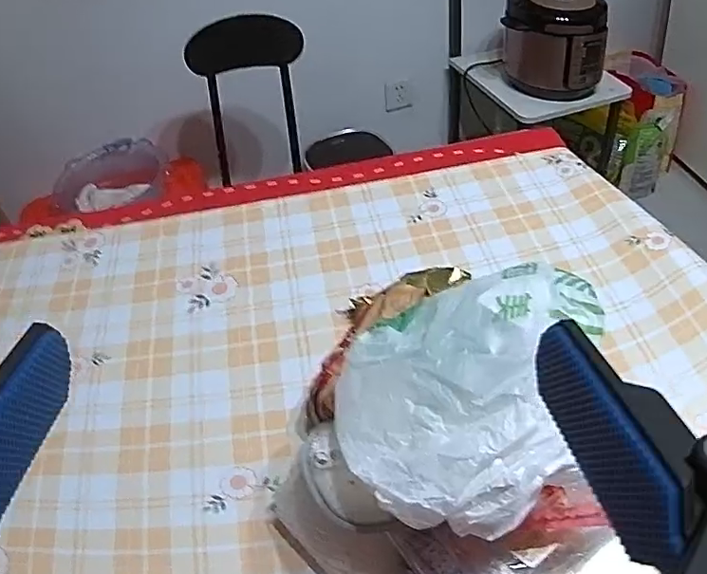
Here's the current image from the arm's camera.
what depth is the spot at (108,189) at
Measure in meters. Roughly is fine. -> 1.38 meters
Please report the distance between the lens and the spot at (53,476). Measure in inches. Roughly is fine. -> 18 inches
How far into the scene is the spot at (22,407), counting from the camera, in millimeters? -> 91 millimeters
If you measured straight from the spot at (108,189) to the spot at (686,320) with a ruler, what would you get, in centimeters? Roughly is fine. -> 131 centimeters
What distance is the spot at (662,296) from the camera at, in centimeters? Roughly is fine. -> 55 centimeters
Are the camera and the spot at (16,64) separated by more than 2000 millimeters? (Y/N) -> N
